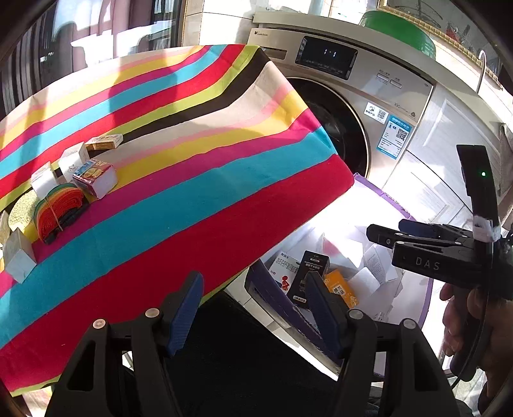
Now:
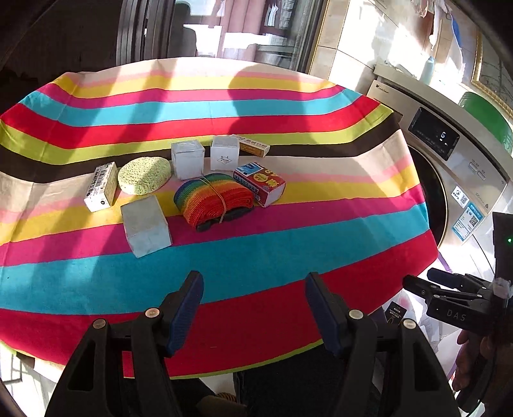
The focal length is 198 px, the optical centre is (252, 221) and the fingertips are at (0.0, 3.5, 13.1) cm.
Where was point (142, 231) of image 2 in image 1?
[10, 261]
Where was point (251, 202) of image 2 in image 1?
[80, 200]
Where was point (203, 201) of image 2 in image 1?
[40, 217]
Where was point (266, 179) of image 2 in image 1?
[94, 171]
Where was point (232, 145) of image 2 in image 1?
[74, 151]
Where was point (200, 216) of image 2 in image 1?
[41, 231]
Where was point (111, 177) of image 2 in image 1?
[3, 224]
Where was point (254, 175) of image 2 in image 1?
[85, 173]
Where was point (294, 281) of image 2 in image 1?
[116, 265]
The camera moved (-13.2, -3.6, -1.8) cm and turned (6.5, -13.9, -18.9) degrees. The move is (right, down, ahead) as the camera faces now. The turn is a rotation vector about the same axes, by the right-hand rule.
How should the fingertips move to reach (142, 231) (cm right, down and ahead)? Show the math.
Match in image 1: (10, 261)
Lens distortion: too large to triangulate
Depth ~ 15.0 cm
Right of the camera ~ -9.4 cm
Down from the camera ~ 0.9 cm
Offset = (right, down, depth) - fingertips = (-9.4, 0.9, 15.0) - (0.0, 3.5, 13.1) = (-9.4, -2.6, 1.9) cm
Would the fingertips close on that exact spot? no
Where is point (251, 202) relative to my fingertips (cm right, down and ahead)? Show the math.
Match in image 1: (80, 200)
Lens distortion: too large to triangulate
Depth ~ 21.5 cm
Right of the camera = (x - centre x) * depth / focal length = (251 - 252) * 21.5 / 198 = -0.1 cm
Down from the camera = (y - centre y) * depth / focal length = (202 - 221) * 21.5 / 198 = -2.1 cm
Offset = (right, down, depth) - fingertips = (-0.1, -2.1, 21.5) - (0.0, 3.5, 13.1) = (-0.1, -5.6, 8.4) cm
Would the fingertips close on that exact spot? no
